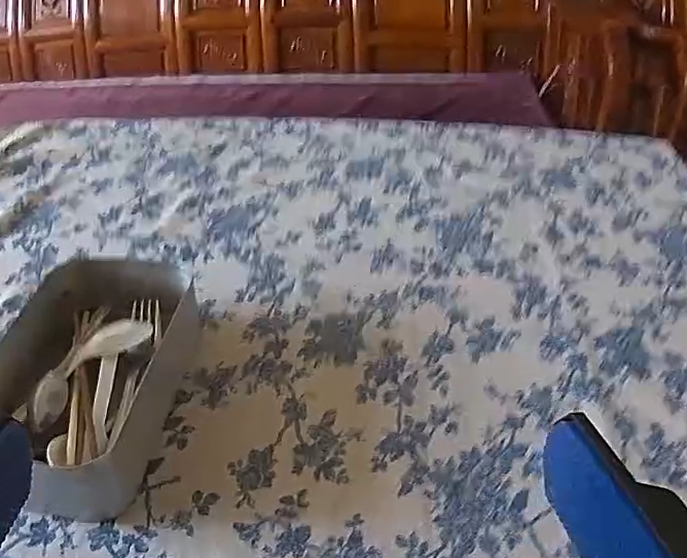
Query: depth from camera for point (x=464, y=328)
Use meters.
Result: ~0.498 m
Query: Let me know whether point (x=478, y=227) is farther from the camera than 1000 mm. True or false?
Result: False
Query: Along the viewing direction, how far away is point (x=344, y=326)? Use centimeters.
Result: ~50.3 cm
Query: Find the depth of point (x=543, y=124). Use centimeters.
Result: ~114.5 cm
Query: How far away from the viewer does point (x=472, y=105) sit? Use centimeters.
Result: ~123.4 cm
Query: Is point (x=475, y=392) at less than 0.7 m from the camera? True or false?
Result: True
